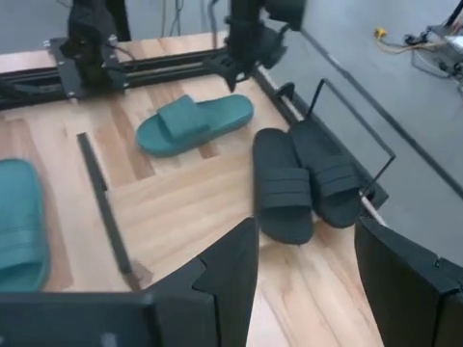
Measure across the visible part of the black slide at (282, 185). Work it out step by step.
Physical size ≈ 9.2 cm
Edge pixels: (253, 188), (308, 184)
Apparent size = √((308 - 253)² + (188 - 184)²) = 55 px
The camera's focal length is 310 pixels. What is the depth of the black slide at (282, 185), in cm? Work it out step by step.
Distance = focal length · physical size / apparent size = 310 · 9.2 / 55 = 51.9 cm
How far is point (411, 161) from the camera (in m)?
2.02
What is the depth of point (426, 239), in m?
1.67
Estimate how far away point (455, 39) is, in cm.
294.6
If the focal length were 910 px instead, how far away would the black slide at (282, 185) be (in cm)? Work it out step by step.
Distance = focal length · physical size / apparent size = 910 · 9.2 / 55 = 152.2 cm
